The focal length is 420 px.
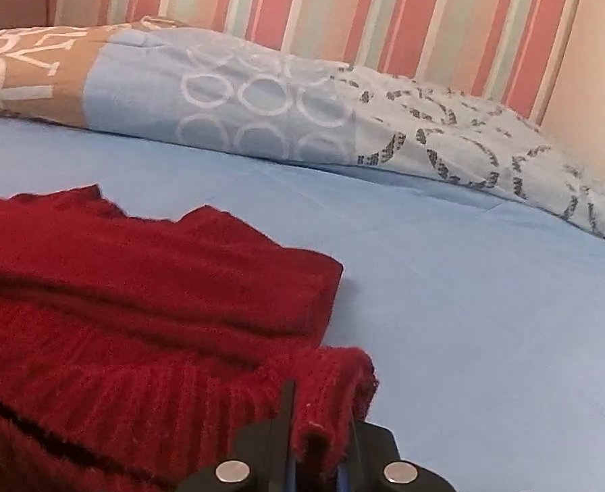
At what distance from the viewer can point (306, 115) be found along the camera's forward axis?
2.218ft

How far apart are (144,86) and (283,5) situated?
1.034 metres

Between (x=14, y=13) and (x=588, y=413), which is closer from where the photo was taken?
(x=588, y=413)

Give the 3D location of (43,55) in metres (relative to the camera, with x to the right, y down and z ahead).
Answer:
(-0.518, -0.398, 0.662)

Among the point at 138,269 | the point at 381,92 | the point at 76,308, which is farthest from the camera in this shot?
the point at 381,92

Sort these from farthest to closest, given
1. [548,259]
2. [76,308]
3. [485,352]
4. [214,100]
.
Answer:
1. [214,100]
2. [548,259]
3. [485,352]
4. [76,308]

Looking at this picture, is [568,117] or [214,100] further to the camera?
[568,117]

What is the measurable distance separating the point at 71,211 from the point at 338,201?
0.352 m

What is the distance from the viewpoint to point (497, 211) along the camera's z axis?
0.692 meters

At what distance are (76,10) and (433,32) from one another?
4.959 ft

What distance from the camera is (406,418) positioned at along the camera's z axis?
26.9 centimetres

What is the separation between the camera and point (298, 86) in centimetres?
69.5

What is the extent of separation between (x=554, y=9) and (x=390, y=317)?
5.633 ft

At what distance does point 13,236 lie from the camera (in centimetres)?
31.4

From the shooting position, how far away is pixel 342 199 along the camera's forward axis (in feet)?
1.966

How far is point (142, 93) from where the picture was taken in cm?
66.0

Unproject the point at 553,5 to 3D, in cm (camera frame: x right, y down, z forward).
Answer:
(102.5, -103.5, 129.6)

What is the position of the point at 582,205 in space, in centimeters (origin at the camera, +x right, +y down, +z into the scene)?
(58.4, -10.1, 73.3)

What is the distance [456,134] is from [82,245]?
2.218ft

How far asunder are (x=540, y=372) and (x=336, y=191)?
1.265 ft

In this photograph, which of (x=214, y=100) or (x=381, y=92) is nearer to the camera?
(x=214, y=100)

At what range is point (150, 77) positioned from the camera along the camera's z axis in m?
0.667

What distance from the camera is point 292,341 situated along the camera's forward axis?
29.1 cm
